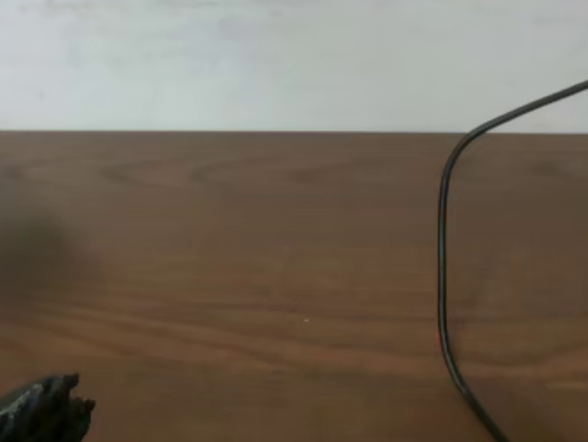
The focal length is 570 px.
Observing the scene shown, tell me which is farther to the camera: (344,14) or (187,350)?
(344,14)

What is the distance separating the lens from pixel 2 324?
403 mm

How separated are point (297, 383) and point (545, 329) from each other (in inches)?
5.87

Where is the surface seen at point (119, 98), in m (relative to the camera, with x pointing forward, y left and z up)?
(0.662, 0.196, 0.139)

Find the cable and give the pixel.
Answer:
[442,257]

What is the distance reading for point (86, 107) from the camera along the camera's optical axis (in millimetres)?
676

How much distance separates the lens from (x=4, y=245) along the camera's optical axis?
19.61 inches

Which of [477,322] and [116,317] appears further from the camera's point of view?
[116,317]

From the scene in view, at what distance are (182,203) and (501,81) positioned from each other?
0.340 meters

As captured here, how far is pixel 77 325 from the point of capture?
39.1cm

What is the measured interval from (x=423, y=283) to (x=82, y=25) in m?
0.471

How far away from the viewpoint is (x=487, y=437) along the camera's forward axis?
269 mm

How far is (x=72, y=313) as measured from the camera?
40.3 centimetres

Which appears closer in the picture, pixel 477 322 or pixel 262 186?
pixel 477 322

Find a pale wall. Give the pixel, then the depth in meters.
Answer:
[318,13], 0.568 meters

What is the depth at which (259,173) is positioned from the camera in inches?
21.80

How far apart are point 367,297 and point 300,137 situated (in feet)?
0.939

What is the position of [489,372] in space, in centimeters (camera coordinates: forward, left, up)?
(30.3, -10.8, -8.4)

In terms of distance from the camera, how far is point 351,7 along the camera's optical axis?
55.8 centimetres
